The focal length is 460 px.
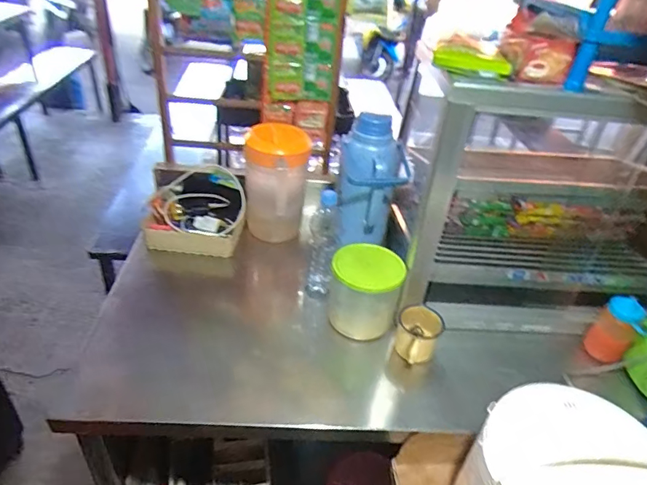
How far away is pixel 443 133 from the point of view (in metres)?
0.762

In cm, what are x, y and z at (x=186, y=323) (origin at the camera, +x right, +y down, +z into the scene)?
(-33.7, 19.9, 114.2)

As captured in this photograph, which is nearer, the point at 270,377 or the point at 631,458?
the point at 631,458

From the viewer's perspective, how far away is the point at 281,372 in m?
1.334

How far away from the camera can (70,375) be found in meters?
1.805

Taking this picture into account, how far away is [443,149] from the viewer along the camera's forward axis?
2.577 ft

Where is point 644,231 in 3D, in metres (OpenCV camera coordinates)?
(0.745, -0.025, 1.077)

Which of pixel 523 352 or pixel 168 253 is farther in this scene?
pixel 168 253

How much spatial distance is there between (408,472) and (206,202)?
758 mm

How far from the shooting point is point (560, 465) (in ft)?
1.888

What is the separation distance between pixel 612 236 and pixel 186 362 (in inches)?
43.14

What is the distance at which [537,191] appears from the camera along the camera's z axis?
2.700ft

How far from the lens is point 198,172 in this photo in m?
1.209

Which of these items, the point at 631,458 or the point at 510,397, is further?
the point at 510,397

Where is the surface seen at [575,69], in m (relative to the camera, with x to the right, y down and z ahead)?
(0.388, -0.267, 0.715)

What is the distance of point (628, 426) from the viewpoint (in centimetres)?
62.0

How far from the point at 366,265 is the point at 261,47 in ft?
2.195

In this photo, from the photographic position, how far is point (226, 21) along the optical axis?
1.095 meters

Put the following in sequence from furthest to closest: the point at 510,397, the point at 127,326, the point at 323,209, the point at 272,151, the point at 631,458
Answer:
1. the point at 127,326
2. the point at 272,151
3. the point at 323,209
4. the point at 510,397
5. the point at 631,458

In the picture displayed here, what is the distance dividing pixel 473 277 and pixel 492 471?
17.48 inches

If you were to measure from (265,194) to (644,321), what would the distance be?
2.748ft

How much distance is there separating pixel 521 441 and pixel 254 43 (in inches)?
41.23

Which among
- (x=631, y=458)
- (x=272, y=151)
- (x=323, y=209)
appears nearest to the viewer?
(x=631, y=458)
